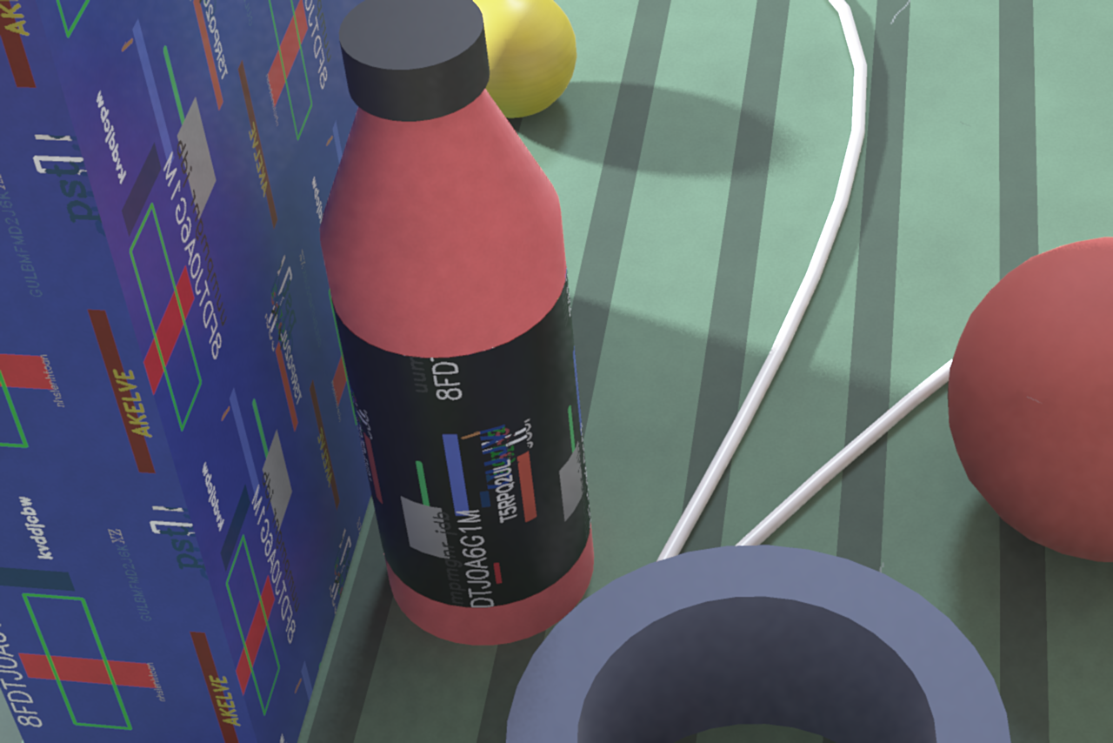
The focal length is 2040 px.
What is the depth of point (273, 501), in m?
0.47
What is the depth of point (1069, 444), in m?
0.47
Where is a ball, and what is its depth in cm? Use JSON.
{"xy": [527, 54], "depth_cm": 64.5}
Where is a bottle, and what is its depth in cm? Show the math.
Position in the image: (456, 332)
Endpoints: (338, 332), (570, 308)
Size in the image = sqrt((570 - 338)^2 + (332 - 308)^2) = 233 px
Actual size ≈ 5.3 cm
Distance = focal length * actual size / size in the image = 2040 * 5.3 / 233 = 46.4 cm
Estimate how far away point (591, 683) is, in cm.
44.5
